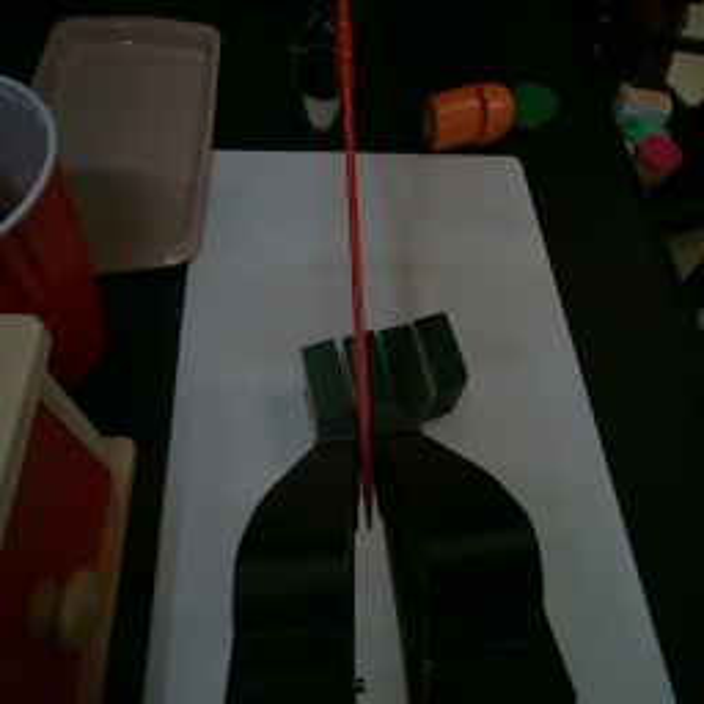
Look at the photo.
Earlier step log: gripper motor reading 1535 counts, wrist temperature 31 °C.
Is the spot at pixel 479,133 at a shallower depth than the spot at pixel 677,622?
No
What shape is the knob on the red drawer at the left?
The knob is round.
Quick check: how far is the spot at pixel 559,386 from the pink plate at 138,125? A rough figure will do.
340 mm
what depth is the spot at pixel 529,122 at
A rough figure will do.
357 mm
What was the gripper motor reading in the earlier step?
1535 counts
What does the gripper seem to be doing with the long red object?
Holding it over the green pieces
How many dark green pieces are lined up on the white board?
There are four dark green pieces lined up on it.
